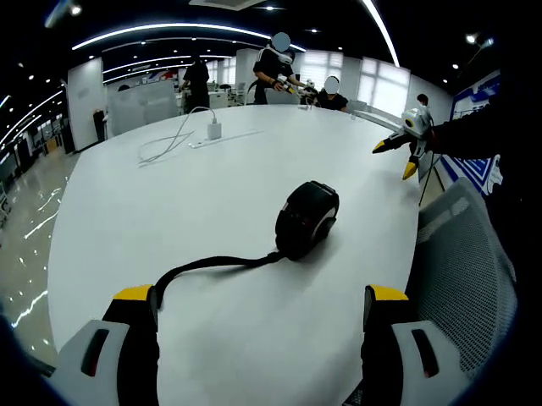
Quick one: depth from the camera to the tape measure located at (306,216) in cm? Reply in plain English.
Maybe 17.8 cm.

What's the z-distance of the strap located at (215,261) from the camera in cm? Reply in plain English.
The depth is 18.3 cm.

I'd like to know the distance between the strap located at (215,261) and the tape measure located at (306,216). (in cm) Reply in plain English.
My estimate is 10.8 cm.

